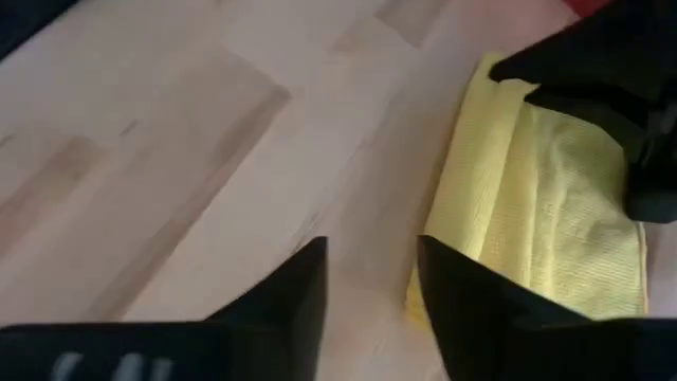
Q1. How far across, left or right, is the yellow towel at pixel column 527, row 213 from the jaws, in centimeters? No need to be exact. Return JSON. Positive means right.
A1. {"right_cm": 9}

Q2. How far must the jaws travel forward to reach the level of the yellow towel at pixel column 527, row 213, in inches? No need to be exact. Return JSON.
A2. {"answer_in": 3}

